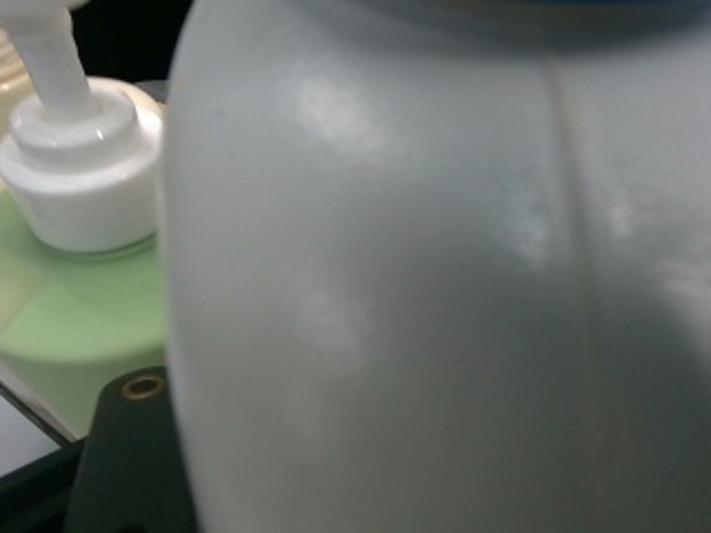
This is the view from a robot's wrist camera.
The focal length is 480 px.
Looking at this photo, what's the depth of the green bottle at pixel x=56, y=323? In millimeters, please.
about 108 mm
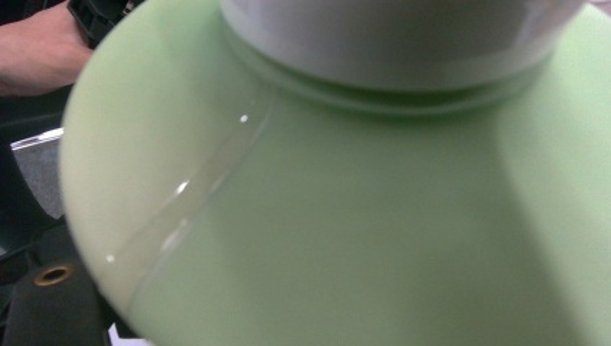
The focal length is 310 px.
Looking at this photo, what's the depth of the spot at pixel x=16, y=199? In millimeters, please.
about 353 mm
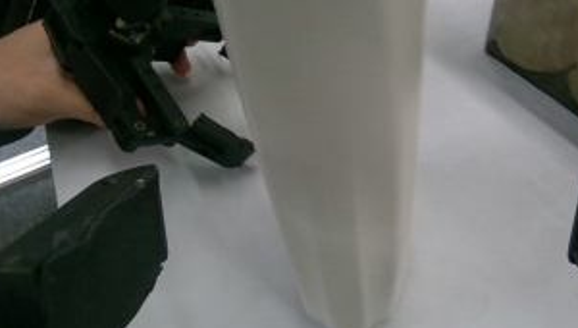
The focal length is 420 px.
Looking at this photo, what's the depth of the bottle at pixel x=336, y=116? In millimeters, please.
about 90 mm
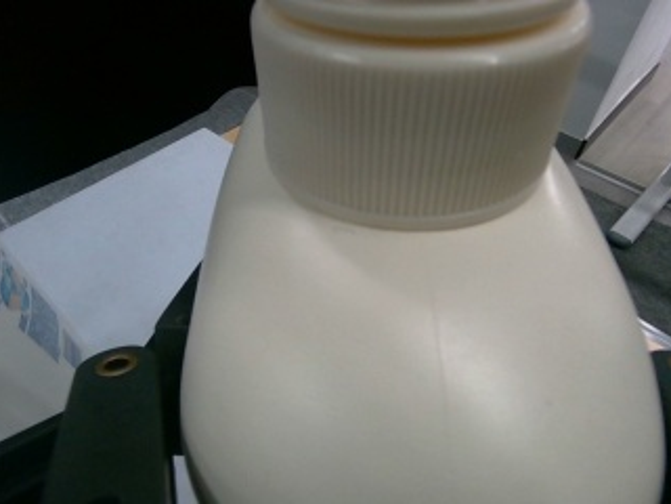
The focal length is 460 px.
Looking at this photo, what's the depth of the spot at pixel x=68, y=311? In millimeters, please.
about 396 mm
